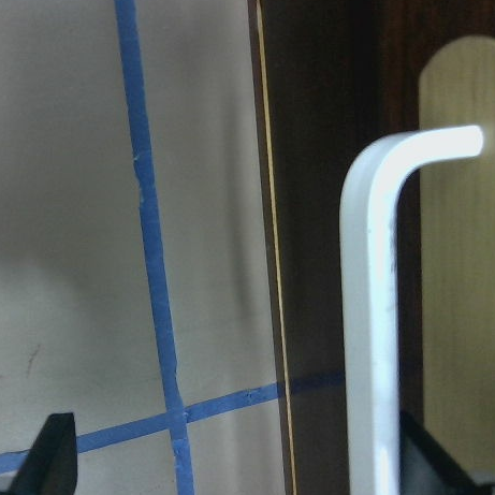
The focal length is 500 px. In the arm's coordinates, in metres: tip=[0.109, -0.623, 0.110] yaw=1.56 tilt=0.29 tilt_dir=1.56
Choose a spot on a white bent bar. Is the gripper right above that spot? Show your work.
White bent bar: at (381, 169)
Spot straight below the gripper: (148, 327)
Error right in the picture ~ 0.027 m
Error up in the picture ~ 0.078 m
Picture right, in the arm's axes = (cos(yaw), sin(yaw)) = (cos(1.56), sin(1.56)) = (0.011, 1.000)
Picture up, in the arm's axes = (-sin(yaw), cos(yaw)) = (-1.000, 0.011)
Move = error right * picture right + error up * picture up = 0.027 * (0.011, 1.000) + 0.078 * (-1.000, 0.011) = (-0.078, 0.028) m
Target = tip + move = (0.109, -0.623) + (-0.078, 0.028) = (0.031, -0.595) m
Distance to move = sqrt((-0.078)**2 + 0.028**2) = 0.083 m
Lined up (within 0.02 m)? 0.083 >= 0.02, so no
